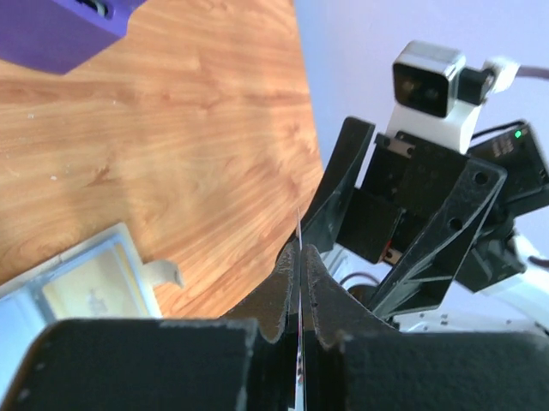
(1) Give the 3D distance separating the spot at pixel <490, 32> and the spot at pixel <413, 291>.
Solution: 57.9 cm
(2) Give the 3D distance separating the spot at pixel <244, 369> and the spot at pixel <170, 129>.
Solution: 35.2 cm
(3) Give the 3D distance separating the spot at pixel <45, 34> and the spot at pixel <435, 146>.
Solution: 24.5 cm
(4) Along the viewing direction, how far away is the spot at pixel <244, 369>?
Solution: 3.2 cm
